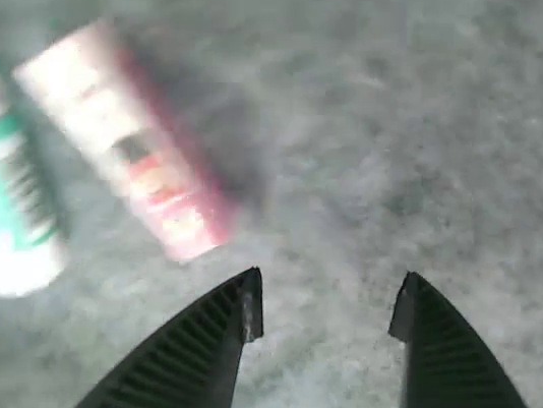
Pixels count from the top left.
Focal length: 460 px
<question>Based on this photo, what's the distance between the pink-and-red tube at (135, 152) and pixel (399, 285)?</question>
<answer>They're about 89 mm apart.</answer>
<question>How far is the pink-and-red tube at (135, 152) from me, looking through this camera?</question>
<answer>128 mm from the camera.</answer>
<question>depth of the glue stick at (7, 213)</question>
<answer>Around 128 mm.</answer>
